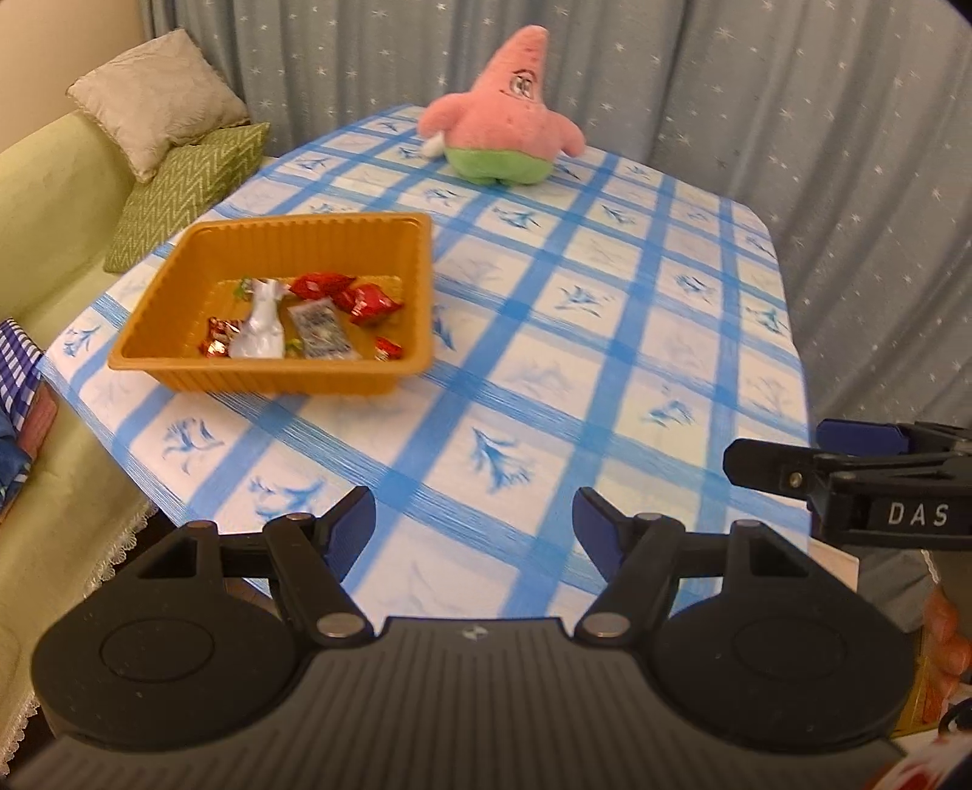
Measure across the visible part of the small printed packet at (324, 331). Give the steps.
Physical size ≈ 3.9 cm
Endpoints: (301, 341), (342, 325)
Size in the image = sqrt((342 - 301)^2 + (341 - 325)^2) = 44 px
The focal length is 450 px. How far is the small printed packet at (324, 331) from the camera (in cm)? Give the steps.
Depth = focal length * physical size / size in the image = 450 * 3.9 / 44 = 39.9 cm
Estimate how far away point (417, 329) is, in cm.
33.7
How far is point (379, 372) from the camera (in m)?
0.307
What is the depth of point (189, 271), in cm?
39.8
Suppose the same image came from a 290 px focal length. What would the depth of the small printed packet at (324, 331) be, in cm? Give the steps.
Depth = focal length * physical size / size in the image = 290 * 3.9 / 44 = 25.7 cm
